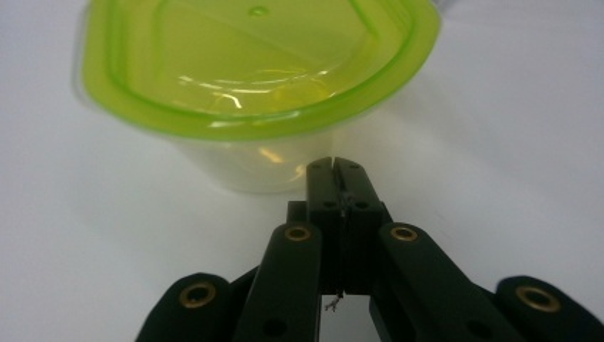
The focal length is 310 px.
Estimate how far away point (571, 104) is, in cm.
15.6
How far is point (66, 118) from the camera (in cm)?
15.3
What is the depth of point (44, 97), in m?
0.160
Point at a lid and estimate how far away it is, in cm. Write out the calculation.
Pixel: (208, 69)
Opposite edges: (83, 70), (416, 70)
Apparent size = 416 - 83 = 333 px
Real size: about 17.6 cm
Depth = focal length * real size / apparent size = 310 * 17.6 / 333 = 16.4 cm
